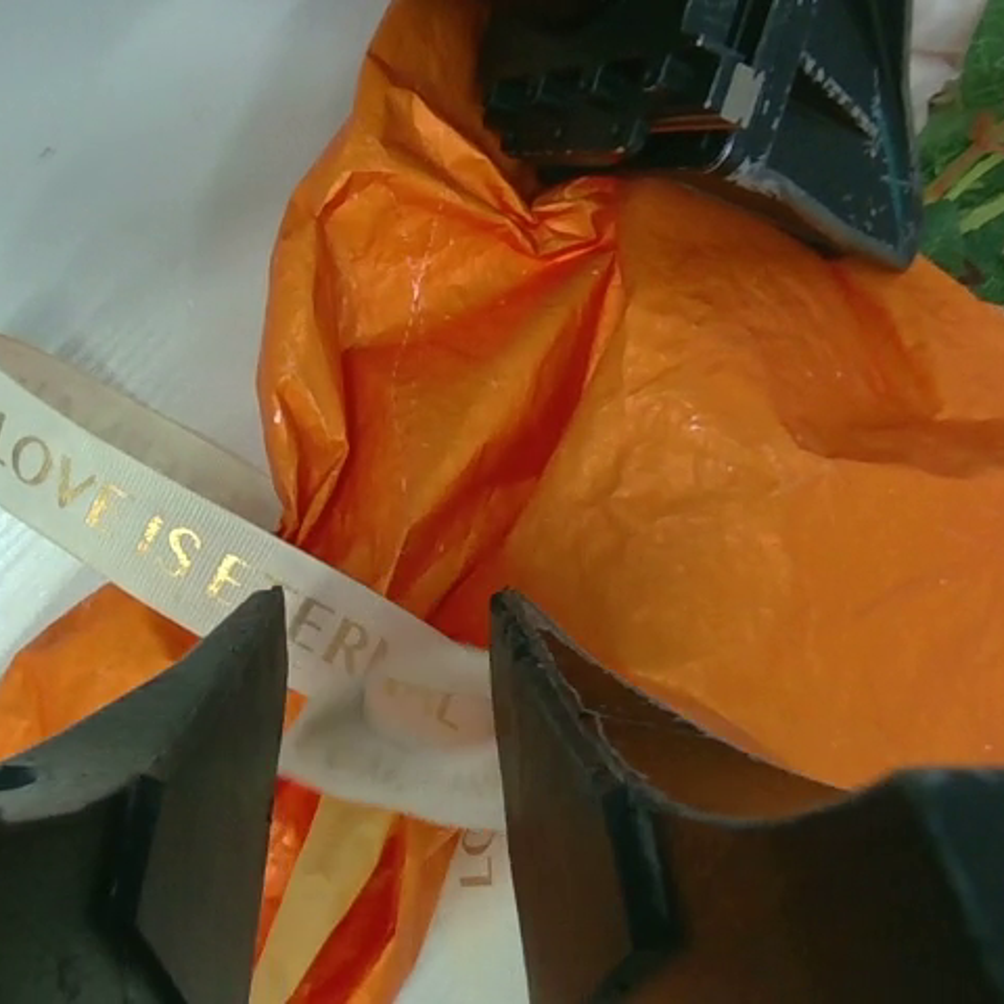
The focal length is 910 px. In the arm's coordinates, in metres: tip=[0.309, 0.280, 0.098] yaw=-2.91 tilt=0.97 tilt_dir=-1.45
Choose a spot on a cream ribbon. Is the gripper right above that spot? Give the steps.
Cream ribbon: pixel (120, 513)
Where the gripper would land: (372, 603)
Gap right in the picture: about -0.045 m
Gap up in the picture: about 0.017 m
Picture right, in the arm's axes = (cos(yaw), sin(yaw)) = (cos(-2.91), sin(-2.91)) = (-0.973, -0.230)
Picture up, in the arm's axes = (-sin(yaw), cos(yaw)) = (0.230, -0.973)
Move = gap right * picture right + gap up * picture up = -0.045 * (-0.973, -0.230) + 0.017 * (0.230, -0.973) = (0.048, -0.006) m
Target = tip + move = (0.309, 0.280) + (0.048, -0.006) = (0.357, 0.274) m
Length of the move = sqrt(0.048^2 + (-0.006)^2) = 0.048 m
Lined up (within 0.02 m)? 0.048 >= 0.02, so no
